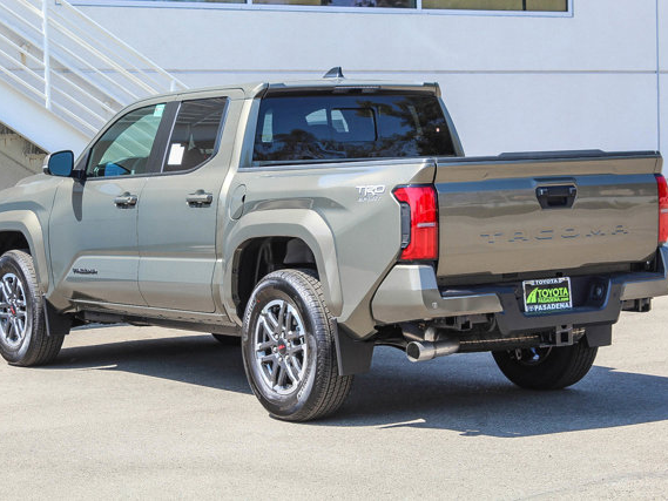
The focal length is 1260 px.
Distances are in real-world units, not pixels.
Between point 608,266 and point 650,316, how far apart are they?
4.85 meters

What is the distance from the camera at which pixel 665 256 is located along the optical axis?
23.7 ft

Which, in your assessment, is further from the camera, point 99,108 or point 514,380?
point 99,108

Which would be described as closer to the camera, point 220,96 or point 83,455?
point 83,455

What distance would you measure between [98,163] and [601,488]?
16.3 feet

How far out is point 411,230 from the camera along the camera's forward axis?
6378 millimetres

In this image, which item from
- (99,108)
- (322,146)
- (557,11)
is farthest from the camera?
(557,11)

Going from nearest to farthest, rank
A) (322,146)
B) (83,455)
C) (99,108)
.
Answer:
(83,455) → (322,146) → (99,108)

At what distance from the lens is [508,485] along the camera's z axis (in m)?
5.51

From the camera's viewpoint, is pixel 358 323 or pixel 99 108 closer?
pixel 358 323

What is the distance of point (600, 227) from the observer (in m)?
6.90

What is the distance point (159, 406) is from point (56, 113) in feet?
18.7

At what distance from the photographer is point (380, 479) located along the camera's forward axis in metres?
5.70

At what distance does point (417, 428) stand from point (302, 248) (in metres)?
1.29

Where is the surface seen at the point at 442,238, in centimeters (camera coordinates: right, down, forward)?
(55, -6, 639)

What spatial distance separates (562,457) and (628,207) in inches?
65.6

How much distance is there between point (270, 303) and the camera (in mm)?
7252

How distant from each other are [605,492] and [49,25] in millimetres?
9737

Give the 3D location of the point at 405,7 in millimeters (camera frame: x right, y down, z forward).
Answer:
(913, -3099, 16037)

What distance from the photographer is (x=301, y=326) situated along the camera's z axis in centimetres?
701

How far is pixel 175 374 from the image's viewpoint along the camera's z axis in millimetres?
9126

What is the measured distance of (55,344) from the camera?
9550 mm

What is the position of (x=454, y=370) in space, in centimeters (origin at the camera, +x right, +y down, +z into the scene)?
(87, 86, 903)
